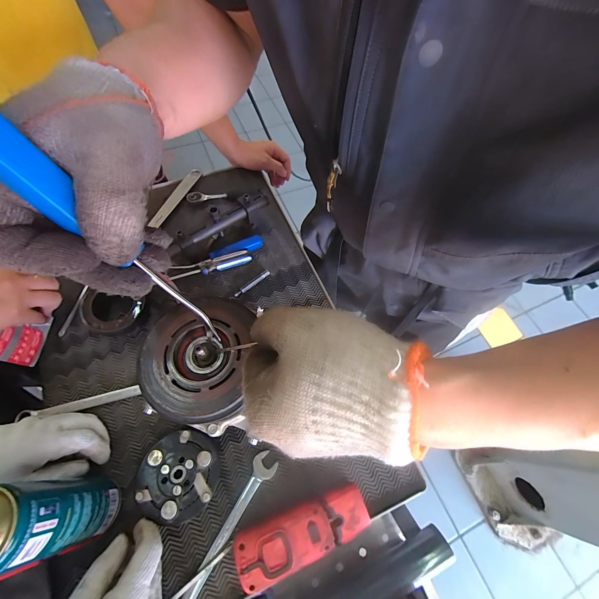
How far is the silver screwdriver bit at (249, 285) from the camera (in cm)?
49.3
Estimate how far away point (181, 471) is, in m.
0.340
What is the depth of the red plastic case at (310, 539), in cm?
33.4
